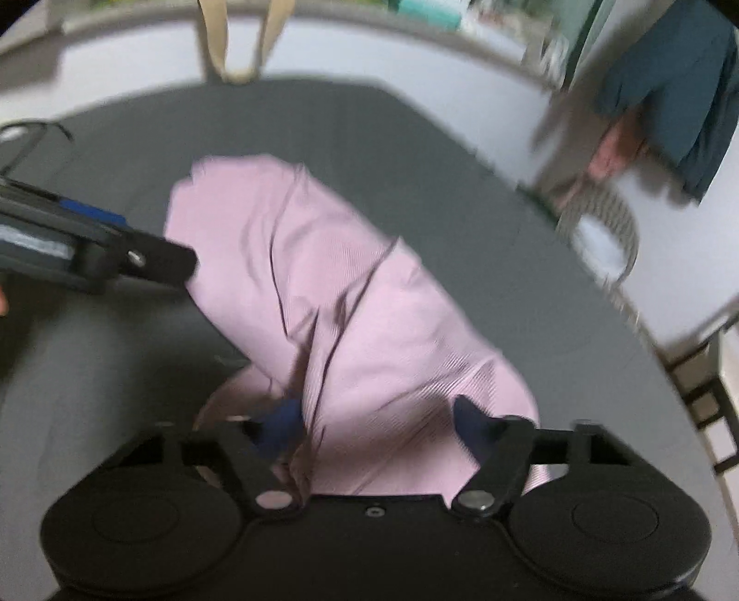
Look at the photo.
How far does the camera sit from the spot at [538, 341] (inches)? 12.3
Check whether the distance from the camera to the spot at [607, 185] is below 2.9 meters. Yes
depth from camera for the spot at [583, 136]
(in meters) 1.132
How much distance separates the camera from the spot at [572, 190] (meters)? 1.138
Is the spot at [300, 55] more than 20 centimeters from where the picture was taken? Yes
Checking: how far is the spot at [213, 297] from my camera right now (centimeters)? 22.6
